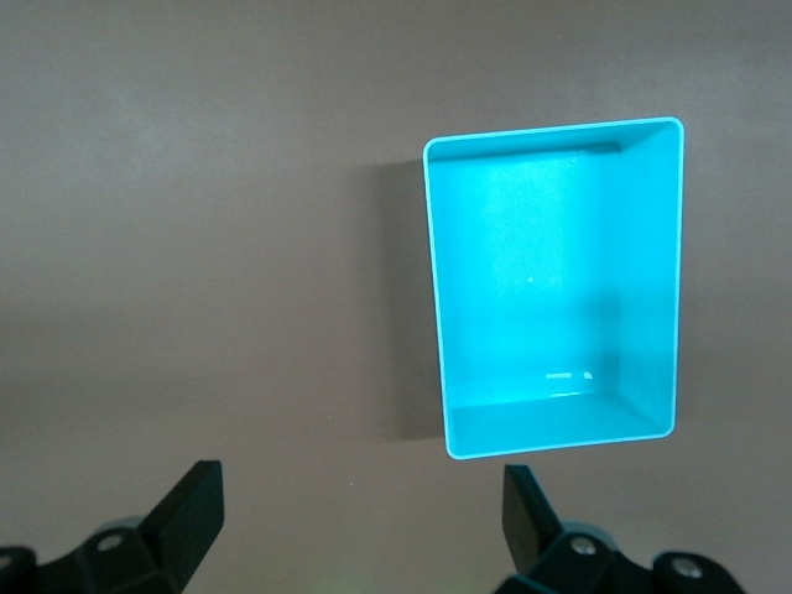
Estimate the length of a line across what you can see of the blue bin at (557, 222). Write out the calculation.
Real span: about 25.7 cm
Edge pixels: (435, 298), (678, 278)
Span in the image = sqrt((678 - 435)^2 + (298 - 278)^2) = 244 px
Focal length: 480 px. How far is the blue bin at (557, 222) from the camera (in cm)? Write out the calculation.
Depth = focal length * real span / span in the image = 480 * 25.7 / 244 = 50.6 cm
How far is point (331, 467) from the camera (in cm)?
60.4
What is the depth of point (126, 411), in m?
0.578
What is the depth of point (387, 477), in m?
0.609
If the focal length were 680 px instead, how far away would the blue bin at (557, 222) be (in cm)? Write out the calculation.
Depth = focal length * real span / span in the image = 680 * 25.7 / 244 = 71.6 cm
